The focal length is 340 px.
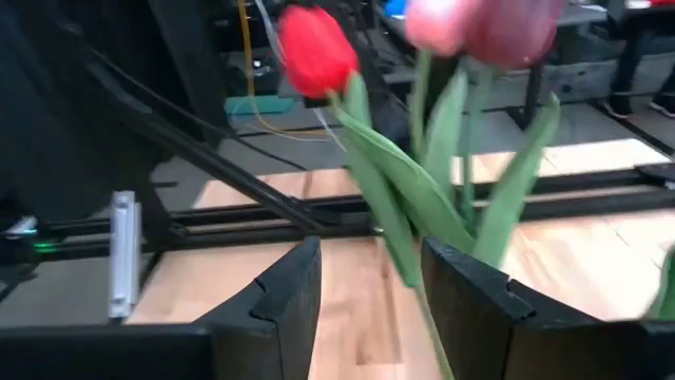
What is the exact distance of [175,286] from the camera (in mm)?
432

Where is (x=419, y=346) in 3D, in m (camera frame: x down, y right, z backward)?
(0.151, 0.072, -0.329)

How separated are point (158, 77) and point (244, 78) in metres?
1.044

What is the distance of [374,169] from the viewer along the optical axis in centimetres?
16.8

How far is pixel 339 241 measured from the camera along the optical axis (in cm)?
46.6

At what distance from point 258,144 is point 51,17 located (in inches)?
96.39

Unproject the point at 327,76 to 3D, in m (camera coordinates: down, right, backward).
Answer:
(-0.053, -0.008, -0.158)

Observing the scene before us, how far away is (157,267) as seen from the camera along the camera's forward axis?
466 millimetres

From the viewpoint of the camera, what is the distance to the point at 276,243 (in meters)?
0.476

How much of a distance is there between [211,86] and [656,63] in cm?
358.0

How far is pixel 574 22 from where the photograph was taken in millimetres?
769

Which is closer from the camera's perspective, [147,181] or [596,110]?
[147,181]

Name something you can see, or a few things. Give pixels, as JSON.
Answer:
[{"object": "tulip stems", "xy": [406, 238]}]

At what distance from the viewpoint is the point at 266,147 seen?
2.655 meters

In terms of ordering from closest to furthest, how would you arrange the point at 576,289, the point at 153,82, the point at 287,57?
the point at 287,57
the point at 576,289
the point at 153,82

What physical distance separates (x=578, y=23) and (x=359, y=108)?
0.865 m

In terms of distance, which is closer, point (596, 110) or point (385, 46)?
point (385, 46)

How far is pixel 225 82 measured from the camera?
320.0 cm
